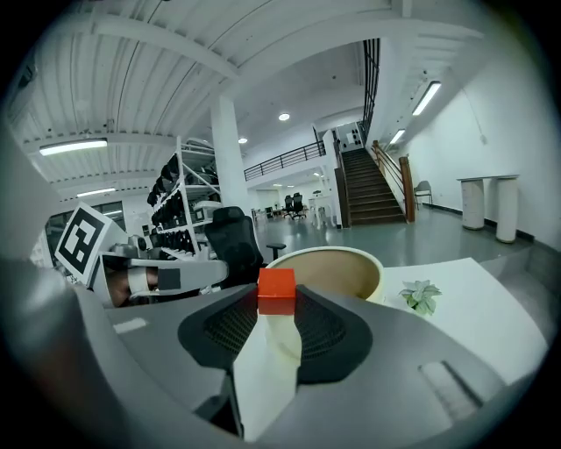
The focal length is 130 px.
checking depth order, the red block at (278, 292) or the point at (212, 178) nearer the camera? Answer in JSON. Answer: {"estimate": "red block at (278, 292)"}
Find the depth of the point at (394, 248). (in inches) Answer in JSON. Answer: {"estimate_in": 51.9}
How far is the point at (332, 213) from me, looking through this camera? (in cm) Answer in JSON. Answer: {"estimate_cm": 276.1}
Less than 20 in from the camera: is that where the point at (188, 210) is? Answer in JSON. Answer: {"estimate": false}
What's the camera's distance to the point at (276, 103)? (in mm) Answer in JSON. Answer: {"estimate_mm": 4365}
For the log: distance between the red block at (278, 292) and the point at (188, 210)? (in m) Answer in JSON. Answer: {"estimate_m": 1.387}
